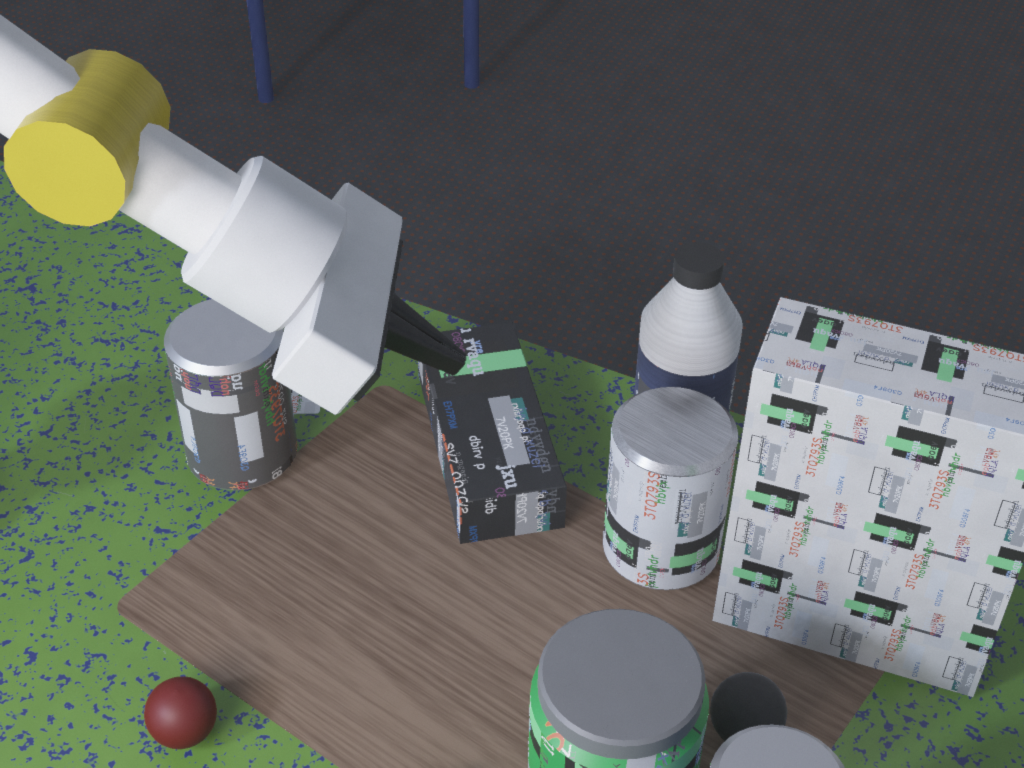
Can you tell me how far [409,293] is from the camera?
2358 mm

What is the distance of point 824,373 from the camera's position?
0.772 metres

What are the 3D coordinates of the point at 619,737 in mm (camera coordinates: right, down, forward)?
(51, 167, 711)

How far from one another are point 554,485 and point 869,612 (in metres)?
0.207

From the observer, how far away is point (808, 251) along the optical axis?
8.025 ft

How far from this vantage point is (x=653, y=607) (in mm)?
923

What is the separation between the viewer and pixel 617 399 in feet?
3.475

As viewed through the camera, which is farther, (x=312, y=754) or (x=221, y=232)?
(x=312, y=754)

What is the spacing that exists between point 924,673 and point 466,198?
1762 millimetres

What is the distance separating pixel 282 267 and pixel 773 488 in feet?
0.973

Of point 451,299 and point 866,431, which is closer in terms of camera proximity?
point 866,431

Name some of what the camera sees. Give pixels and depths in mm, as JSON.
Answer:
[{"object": "jar", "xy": [618, 695], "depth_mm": 729}, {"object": "can", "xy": [668, 487], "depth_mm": 866}]

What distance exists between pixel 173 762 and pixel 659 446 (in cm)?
32.6

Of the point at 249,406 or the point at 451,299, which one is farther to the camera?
the point at 451,299

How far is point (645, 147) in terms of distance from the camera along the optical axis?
2.660 m

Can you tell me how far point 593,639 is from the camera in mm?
753

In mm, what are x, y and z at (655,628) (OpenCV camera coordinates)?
(72, 123, 759)

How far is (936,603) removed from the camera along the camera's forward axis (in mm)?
837
